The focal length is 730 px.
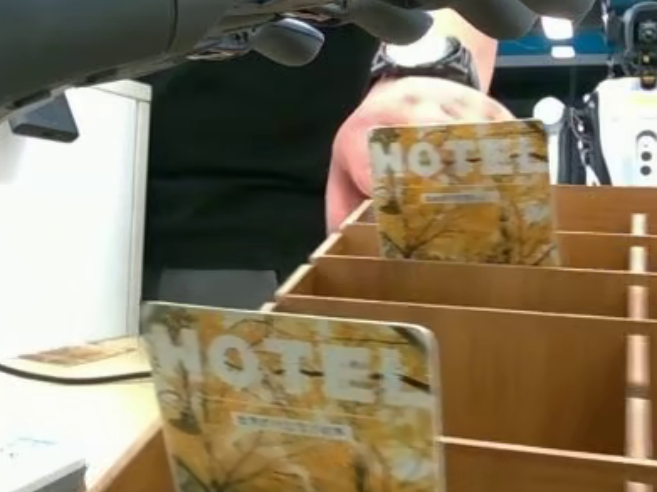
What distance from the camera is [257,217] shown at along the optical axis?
678mm

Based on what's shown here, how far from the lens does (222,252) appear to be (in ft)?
2.245

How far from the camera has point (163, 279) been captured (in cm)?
69.2

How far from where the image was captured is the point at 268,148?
2.215 ft

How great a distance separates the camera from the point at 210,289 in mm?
685

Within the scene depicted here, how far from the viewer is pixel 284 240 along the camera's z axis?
679mm
